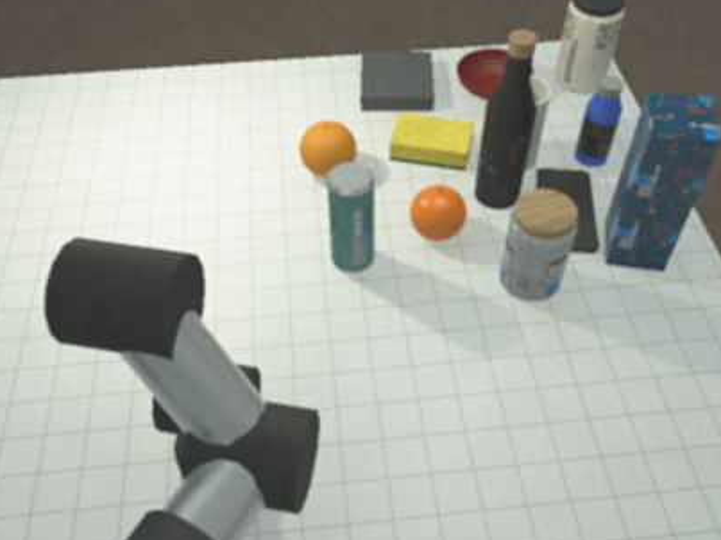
From this vantage point, how far off is the box seen at <661, 179>?
82.2 centimeters
Please tell me the depth of the point at <161, 322> as seen from the camera.
45.5 centimeters
What's the distance to the can seen at <351, 217> from the camera position?
85.2 centimeters
In this picture, how far from the camera is the bottle seen at <600, 124>?
99.6 centimeters
Estimate the distance that separates the box seen at <661, 179> and the bottle seen at <600, 124>.
19.7 centimeters
How far away from the viewer does the point at <573, 92> sit?
115.4 centimeters
Camera distance of the point at <315, 145>?
99.0 centimeters
